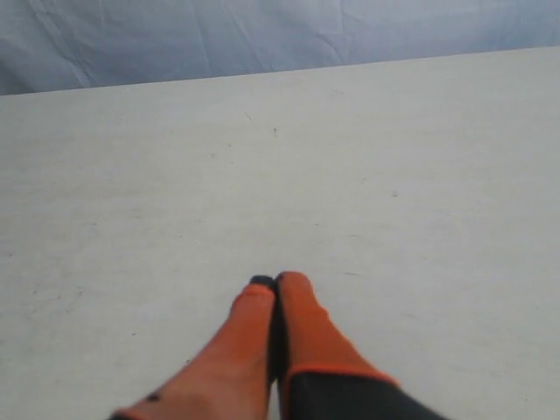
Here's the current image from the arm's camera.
Which is nearer to the camera, would you say: the point at column 322, row 357 or the point at column 258, row 24? Answer: The point at column 322, row 357.
The point at column 407, row 236 is less than 10 cm from camera, true? Write 1 for yes and 0 for no. Answer: 0
Relative to the camera, is the point at column 114, row 101 farther off than the point at column 463, row 254? Write 1 for yes and 0 for no. Answer: 1
distance camera the point at column 42, row 70 Answer: 89.0 cm.
